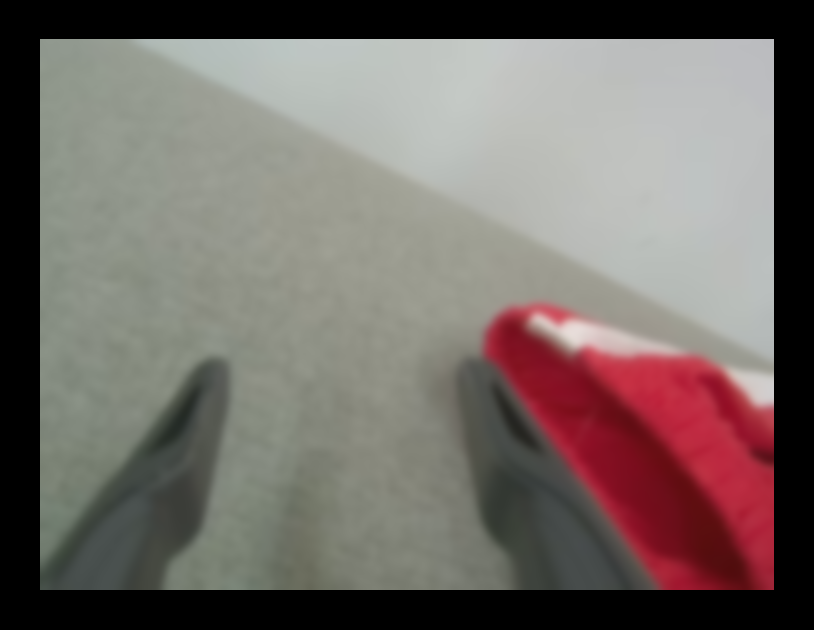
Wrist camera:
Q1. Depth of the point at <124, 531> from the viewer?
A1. Approx. 6.5 centimetres.

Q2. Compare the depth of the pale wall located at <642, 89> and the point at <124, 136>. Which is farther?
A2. The pale wall located at <642, 89>.

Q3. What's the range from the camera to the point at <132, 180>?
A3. Approx. 20.1 centimetres.

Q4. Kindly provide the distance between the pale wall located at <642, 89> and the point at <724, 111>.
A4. Approx. 7.6 centimetres.

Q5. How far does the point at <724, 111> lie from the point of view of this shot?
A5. Approx. 51.8 centimetres.

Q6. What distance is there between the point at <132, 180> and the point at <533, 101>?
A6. Approx. 38.9 centimetres.

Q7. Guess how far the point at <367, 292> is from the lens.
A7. Approx. 21.8 centimetres.

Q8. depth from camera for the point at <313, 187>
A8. Approx. 26.6 centimetres.

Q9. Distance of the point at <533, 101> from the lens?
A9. Approx. 50.5 centimetres.

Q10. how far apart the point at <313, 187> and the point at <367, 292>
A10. Approx. 7.6 centimetres.

